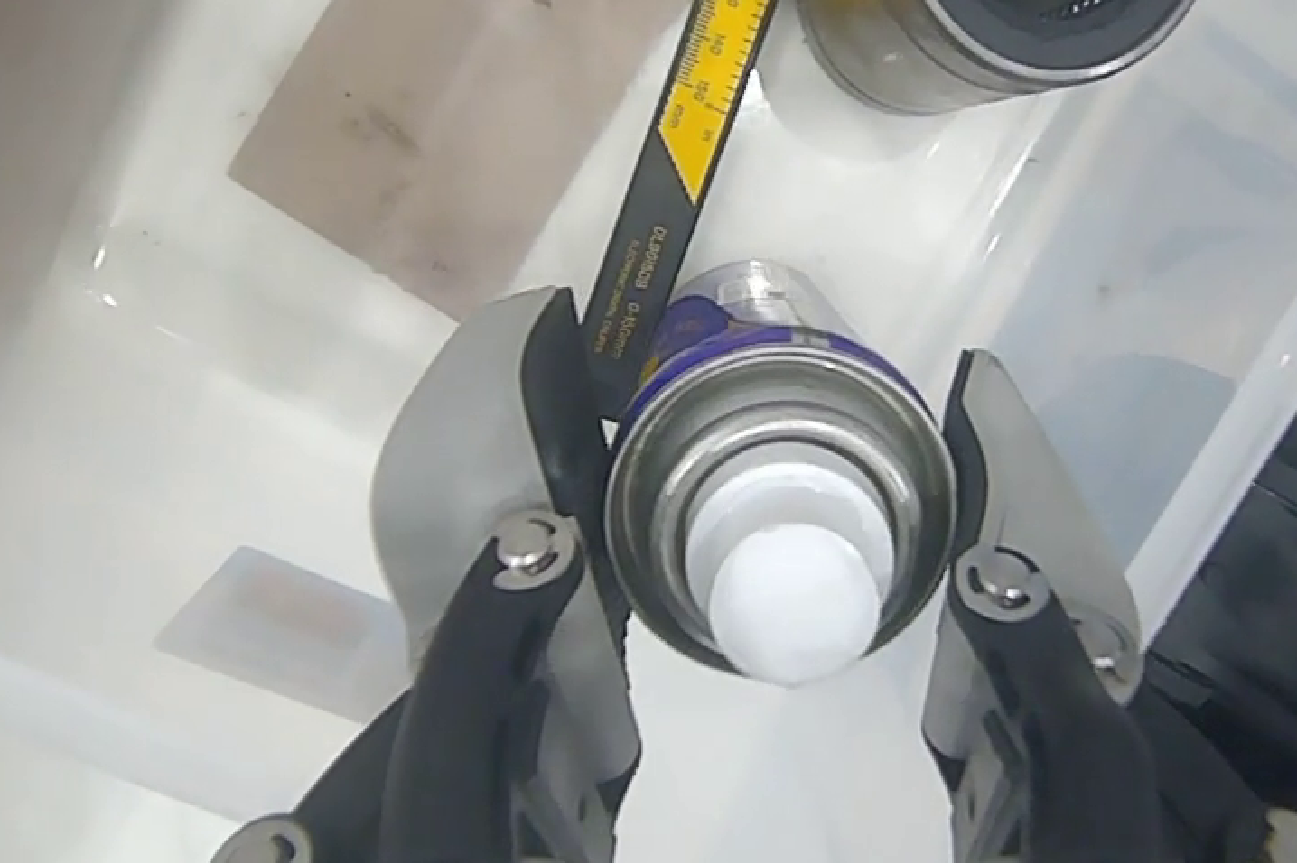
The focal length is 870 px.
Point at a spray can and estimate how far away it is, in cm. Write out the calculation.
Location: (781, 477)
Edges: (636, 610), (887, 363)
Size in pixels = √((887 - 636)² + (610 - 363)²) = 352 px
Physical size ≈ 4.6 cm
Distance from the camera = focal length × physical size / size in pixels = 870 × 4.6 / 352 = 11.4 cm
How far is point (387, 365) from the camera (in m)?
0.188
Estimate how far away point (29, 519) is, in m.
0.121
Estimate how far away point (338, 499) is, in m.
0.192
